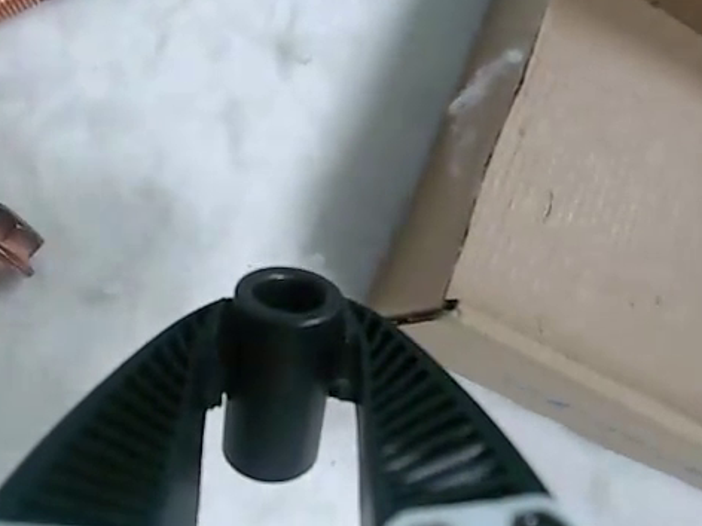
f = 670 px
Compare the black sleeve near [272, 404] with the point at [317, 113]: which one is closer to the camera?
black sleeve near [272, 404]
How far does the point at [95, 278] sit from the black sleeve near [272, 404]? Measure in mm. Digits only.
71
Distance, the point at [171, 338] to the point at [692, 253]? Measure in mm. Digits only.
165
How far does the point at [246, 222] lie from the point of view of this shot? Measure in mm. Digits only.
179
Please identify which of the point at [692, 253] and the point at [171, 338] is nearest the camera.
point at [171, 338]
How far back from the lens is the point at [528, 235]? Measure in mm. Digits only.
197
